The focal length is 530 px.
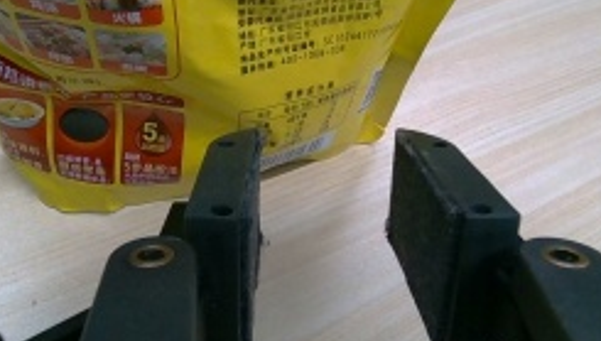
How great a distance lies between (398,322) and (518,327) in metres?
0.09

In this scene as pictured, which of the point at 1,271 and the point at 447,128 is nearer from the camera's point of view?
the point at 1,271

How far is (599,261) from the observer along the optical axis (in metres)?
0.07

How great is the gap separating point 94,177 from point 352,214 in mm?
83

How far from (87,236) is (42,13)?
0.241ft

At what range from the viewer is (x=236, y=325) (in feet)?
0.27

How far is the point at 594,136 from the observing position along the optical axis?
22.7cm

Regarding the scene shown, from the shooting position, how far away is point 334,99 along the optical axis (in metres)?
0.15

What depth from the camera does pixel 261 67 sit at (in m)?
0.13

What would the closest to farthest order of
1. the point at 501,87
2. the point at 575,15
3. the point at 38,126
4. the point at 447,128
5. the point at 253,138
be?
the point at 253,138 → the point at 38,126 → the point at 447,128 → the point at 501,87 → the point at 575,15

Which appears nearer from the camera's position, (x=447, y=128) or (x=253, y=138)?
(x=253, y=138)

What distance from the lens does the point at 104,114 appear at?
0.14 m

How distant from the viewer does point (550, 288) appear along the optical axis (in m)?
0.07

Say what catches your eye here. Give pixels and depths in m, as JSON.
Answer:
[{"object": "top-cropped pouch", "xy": [143, 30], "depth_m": 0.109}]

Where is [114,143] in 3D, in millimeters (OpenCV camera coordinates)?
(-51, -7, 146)

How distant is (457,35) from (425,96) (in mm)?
50

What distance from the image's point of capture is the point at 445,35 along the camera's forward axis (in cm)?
25.1

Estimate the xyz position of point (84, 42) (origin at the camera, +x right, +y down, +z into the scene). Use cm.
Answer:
(-4.6, -2.7, 11.2)
